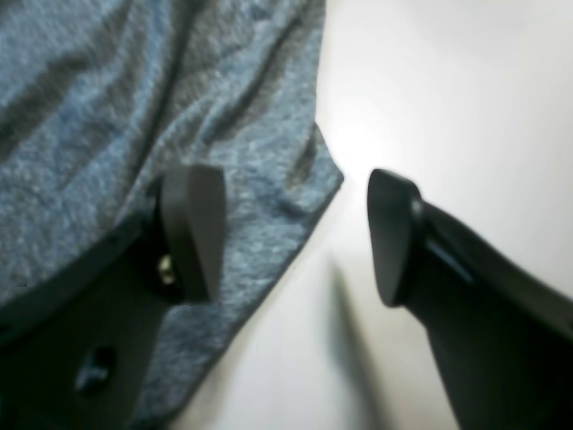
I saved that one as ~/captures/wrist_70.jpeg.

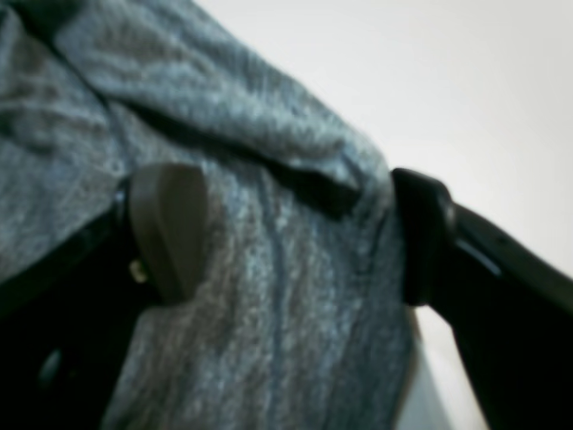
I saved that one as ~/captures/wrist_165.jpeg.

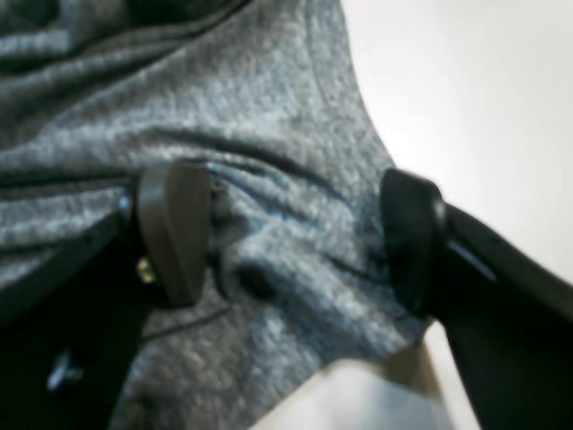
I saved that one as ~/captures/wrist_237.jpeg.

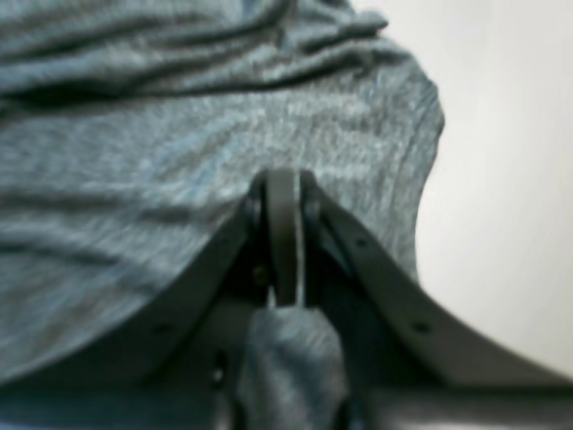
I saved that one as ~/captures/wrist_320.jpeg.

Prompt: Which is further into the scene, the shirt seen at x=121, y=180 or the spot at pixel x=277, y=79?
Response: Farther: the spot at pixel x=277, y=79

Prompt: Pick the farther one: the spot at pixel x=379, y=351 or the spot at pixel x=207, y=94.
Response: Probably the spot at pixel x=207, y=94.

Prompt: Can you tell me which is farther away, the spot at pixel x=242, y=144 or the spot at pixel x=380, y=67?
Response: The spot at pixel x=380, y=67, by depth.

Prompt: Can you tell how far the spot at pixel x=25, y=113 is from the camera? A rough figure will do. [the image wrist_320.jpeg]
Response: Around 7 inches.

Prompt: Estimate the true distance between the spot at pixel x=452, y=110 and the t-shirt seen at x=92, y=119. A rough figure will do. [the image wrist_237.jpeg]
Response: Close to 5 inches.

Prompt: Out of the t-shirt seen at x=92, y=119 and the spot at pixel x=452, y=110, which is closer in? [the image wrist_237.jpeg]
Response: That would be the t-shirt seen at x=92, y=119.

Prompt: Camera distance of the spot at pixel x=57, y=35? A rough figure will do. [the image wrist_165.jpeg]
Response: It's about 5 inches away.

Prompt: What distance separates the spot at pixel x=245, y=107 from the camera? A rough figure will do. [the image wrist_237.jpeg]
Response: Roughly 4 inches from the viewpoint.

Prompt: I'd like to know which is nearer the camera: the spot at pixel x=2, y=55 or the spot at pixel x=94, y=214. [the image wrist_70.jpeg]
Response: The spot at pixel x=94, y=214 is closer to the camera.

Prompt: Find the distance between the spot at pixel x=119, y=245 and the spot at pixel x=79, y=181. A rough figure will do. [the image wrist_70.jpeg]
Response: roughly 5 inches

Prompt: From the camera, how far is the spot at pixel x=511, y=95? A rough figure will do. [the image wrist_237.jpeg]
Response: The depth is 5 inches.

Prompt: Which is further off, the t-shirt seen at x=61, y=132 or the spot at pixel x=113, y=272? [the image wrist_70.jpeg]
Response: Looks like the t-shirt seen at x=61, y=132.

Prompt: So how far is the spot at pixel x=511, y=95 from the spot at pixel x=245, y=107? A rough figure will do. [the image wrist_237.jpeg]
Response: I get 4 inches.

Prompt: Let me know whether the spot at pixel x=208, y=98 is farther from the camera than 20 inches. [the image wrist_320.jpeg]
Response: no

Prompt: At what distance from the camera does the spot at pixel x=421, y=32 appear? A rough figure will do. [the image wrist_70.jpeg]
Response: 7 inches from the camera.

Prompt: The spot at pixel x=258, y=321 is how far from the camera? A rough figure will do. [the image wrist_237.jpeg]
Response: Maybe 4 inches.

